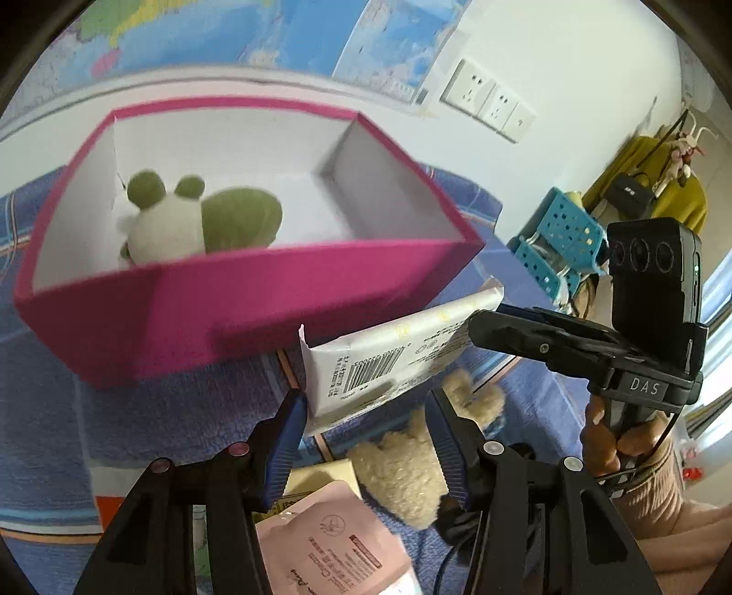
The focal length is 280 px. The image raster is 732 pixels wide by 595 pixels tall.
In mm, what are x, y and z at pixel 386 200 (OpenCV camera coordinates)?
(20, -127, 277)

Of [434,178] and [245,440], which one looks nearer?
[245,440]

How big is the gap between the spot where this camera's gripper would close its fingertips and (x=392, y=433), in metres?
0.058

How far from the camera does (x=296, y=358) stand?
0.203 metres

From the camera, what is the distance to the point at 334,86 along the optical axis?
0.841ft

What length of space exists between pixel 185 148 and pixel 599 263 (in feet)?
3.388

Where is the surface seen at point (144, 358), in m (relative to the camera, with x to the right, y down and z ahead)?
(-0.127, 0.021, 0.123)

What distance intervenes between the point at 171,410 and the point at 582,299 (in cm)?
128.7

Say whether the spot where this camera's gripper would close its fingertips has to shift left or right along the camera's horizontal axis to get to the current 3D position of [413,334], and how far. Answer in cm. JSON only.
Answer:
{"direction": "right", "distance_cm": 1.9}

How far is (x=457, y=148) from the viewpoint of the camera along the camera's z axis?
0.421 m

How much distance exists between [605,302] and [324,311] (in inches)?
57.43

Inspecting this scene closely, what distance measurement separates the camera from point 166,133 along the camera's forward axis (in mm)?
186

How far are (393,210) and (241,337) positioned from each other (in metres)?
0.197

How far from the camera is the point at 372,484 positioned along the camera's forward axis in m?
0.143

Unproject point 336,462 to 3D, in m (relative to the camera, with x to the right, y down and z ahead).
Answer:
(-0.018, 0.081, 0.148)

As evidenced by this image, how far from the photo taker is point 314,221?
29.2 centimetres

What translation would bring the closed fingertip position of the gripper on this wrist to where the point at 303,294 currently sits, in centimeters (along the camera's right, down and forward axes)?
(-3.4, -4.9, 1.7)

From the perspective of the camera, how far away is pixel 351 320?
210 mm

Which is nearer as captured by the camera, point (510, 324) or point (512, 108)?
point (510, 324)

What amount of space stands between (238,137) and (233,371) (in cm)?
25.2

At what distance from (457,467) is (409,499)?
0.270 feet

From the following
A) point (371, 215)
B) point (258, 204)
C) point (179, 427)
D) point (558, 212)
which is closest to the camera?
point (179, 427)

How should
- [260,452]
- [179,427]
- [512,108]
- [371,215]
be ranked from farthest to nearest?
[512,108], [371,215], [179,427], [260,452]

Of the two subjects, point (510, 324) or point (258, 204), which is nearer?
point (510, 324)

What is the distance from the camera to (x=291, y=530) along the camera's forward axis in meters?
0.107

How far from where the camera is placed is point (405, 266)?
17.2cm

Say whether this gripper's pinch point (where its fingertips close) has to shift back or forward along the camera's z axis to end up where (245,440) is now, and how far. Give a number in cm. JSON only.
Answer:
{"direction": "forward", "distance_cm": 2.4}
